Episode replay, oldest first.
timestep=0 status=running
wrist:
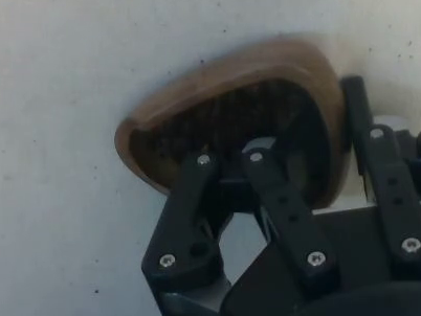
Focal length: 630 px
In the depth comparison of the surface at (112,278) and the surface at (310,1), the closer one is the surface at (310,1).
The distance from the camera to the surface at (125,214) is 31.3 centimeters.
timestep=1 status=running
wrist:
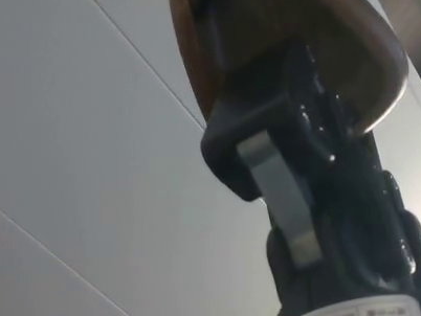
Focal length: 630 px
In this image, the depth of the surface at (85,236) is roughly 131.2 centimeters.
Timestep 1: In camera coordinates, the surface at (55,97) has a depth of 119.6 centimeters.
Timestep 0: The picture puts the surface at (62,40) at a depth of 26.5 centimeters.
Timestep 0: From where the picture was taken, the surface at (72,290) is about 35.2 centimeters away.
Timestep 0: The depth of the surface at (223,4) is 24.3 centimeters.
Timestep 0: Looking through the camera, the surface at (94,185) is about 30.6 centimeters away.
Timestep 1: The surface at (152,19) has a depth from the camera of 117.2 centimeters.
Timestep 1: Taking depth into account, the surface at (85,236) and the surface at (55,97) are 29.5 centimeters apart.
